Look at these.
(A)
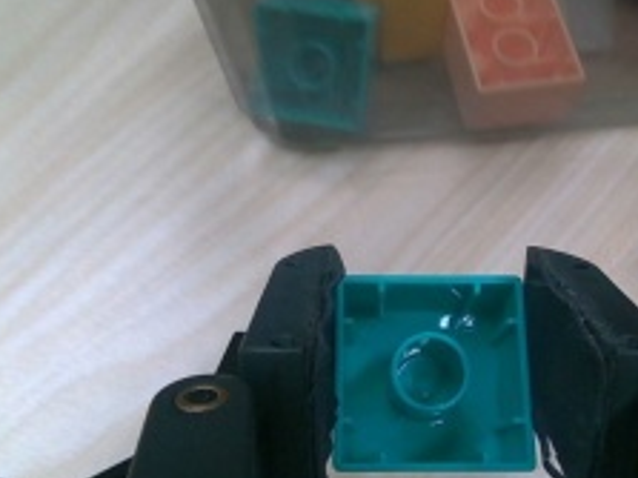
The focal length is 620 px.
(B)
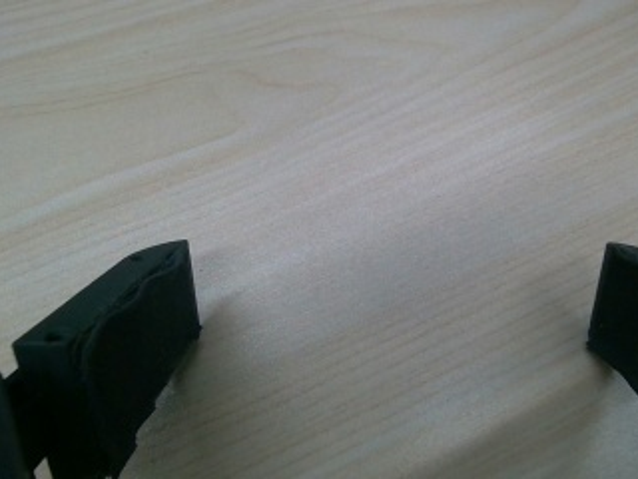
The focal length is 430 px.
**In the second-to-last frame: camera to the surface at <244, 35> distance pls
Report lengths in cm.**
15 cm

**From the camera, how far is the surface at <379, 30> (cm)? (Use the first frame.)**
15 cm

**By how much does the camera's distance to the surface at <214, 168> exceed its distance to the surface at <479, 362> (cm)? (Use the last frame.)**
3 cm

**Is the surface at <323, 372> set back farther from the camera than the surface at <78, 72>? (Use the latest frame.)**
no

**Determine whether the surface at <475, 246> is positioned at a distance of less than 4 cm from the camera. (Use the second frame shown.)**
no

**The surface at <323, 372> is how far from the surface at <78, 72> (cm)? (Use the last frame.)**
12 cm

